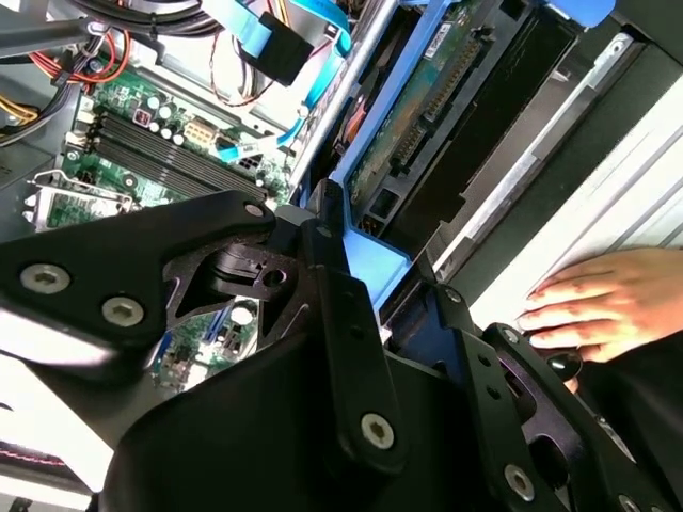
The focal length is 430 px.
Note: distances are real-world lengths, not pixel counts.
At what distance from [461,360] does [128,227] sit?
0.07 m

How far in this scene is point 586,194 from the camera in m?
0.37

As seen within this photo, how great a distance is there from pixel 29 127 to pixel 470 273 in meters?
0.31

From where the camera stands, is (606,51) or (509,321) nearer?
(606,51)

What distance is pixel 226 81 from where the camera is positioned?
306mm

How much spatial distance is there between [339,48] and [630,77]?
0.13 meters

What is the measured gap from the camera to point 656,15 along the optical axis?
0.475 feet

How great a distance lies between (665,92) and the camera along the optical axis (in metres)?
0.16

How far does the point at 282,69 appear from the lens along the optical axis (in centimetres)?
11.8

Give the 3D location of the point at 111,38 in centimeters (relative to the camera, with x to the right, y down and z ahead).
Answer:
(-14.6, -13.9, 26.8)

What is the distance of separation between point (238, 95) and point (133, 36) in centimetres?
7.9

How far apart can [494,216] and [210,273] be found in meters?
0.13

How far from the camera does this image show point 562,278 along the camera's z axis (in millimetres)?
404

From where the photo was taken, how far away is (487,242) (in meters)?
0.19

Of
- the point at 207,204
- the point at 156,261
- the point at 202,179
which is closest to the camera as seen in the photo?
the point at 156,261

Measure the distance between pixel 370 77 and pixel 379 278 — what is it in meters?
0.09

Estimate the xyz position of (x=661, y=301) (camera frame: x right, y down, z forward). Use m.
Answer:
(0.285, 0.041, 0.370)

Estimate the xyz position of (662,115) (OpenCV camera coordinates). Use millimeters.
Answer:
(260, -112, 336)

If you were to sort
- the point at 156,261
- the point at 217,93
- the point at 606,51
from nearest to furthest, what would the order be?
the point at 156,261 → the point at 606,51 → the point at 217,93

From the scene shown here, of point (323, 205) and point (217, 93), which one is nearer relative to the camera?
point (323, 205)

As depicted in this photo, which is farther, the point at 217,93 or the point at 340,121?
the point at 217,93

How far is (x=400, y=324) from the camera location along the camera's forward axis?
0.424ft

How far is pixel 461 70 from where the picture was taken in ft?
0.40
